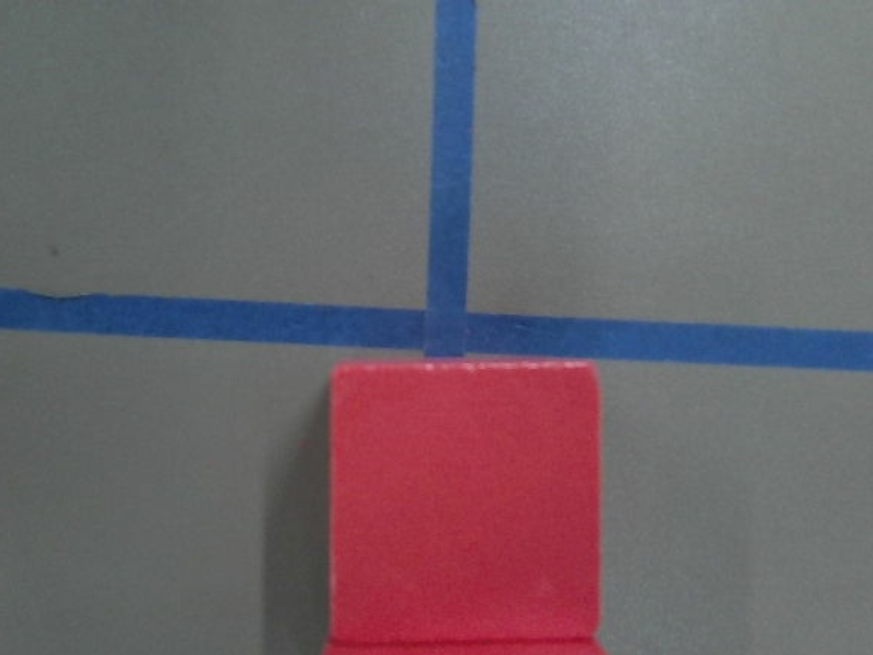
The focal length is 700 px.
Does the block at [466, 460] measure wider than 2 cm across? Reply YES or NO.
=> YES
